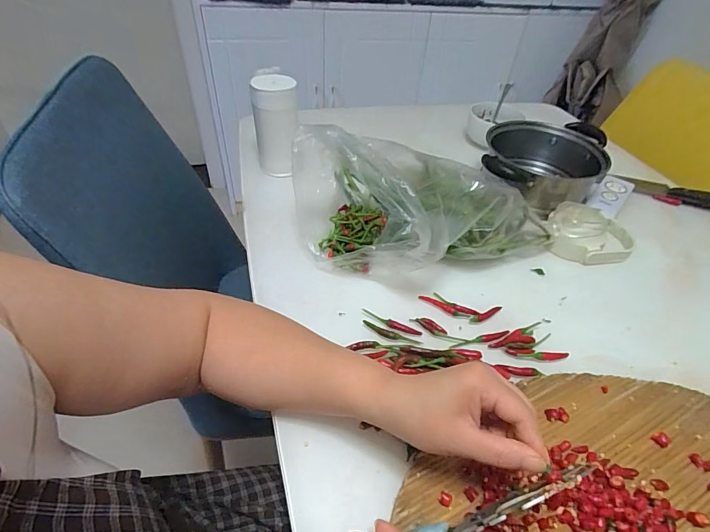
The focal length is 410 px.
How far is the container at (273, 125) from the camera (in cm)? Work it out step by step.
Endpoints: (273, 72), (277, 177)
Actual size ≈ 16.6 cm
Size in the image = √((277 − 273)² + (177 − 72)²) = 105 px
Depth = focal length × actual size / size in the image = 410 × 16.6 / 105 = 64.8 cm
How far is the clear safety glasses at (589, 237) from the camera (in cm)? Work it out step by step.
Endpoints: (546, 220), (633, 250)
Actual size ≈ 13.5 cm
Size in the image = √((633 − 546)² + (250 − 220)²) = 92 px
Depth = focal length × actual size / size in the image = 410 × 13.5 / 92 = 60.2 cm
